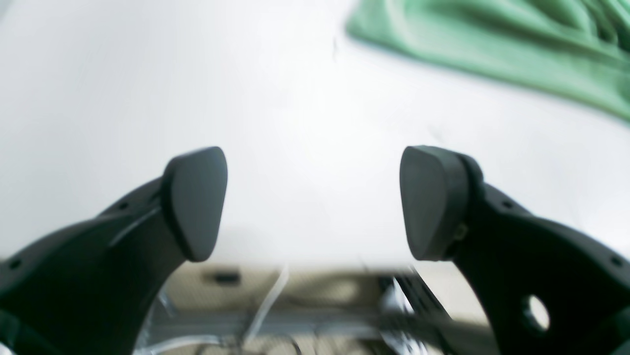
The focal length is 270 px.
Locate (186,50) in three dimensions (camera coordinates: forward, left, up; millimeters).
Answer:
(263, 132, 128)

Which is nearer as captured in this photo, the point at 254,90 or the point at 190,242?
the point at 190,242

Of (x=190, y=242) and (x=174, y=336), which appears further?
(x=174, y=336)

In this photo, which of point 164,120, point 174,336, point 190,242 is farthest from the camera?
point 164,120

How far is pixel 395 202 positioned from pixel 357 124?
0.235ft

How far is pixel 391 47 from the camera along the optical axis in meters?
0.252

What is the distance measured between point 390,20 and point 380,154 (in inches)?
5.70

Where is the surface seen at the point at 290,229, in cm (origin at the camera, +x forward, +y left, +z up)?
(19.3, 2.1, -3.5)

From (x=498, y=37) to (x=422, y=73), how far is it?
89 millimetres

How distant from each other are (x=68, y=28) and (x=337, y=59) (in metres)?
0.303

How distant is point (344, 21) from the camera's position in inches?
10.33

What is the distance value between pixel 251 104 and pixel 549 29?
0.283 m

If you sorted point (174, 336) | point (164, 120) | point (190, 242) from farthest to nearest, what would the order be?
1. point (164, 120)
2. point (174, 336)
3. point (190, 242)

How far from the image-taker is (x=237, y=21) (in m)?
0.272

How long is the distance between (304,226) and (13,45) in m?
0.387

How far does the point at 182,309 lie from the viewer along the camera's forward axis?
0.581ft

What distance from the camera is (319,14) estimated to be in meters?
0.267

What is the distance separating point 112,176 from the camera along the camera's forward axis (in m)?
0.217

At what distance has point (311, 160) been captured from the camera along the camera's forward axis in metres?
0.210

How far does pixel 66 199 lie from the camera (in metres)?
0.212

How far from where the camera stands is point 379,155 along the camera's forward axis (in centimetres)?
20.9

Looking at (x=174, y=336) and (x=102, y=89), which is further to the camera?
(x=102, y=89)

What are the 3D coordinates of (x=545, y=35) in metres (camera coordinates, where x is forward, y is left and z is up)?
(0.245, -0.209, 0.134)
